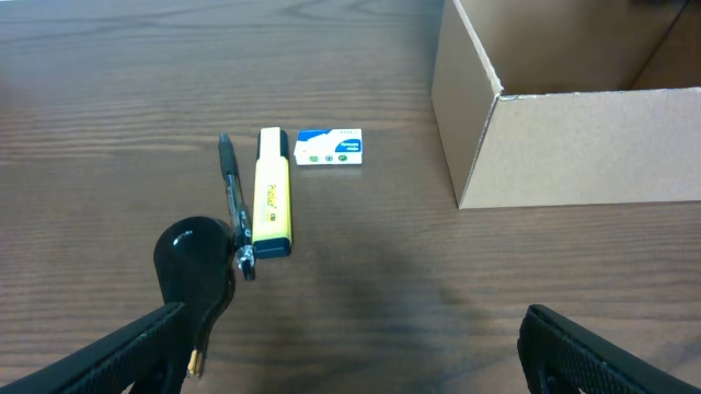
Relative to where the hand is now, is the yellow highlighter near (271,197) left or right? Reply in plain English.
The yellow highlighter near (271,197) is positioned to the gripper's left.

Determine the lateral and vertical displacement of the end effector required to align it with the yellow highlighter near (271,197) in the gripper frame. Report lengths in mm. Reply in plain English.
The sideways and vertical offset from the gripper's axis to the yellow highlighter near (271,197) is 57 millimetres to the left and 38 millimetres down.

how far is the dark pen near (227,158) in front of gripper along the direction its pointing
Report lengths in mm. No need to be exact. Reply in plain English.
Measured along the approach axis, the fingertips are short of the dark pen near (227,158) by 197 millimetres.

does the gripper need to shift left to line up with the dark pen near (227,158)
yes

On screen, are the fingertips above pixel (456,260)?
No.

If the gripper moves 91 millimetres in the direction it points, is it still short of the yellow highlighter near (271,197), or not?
yes

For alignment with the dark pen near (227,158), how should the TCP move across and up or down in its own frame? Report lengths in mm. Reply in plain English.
In the gripper's own frame, pointing the fingers straight at the dark pen near (227,158) calls for a shift of 100 millimetres to the left and 24 millimetres down.

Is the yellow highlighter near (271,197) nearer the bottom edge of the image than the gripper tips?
No.

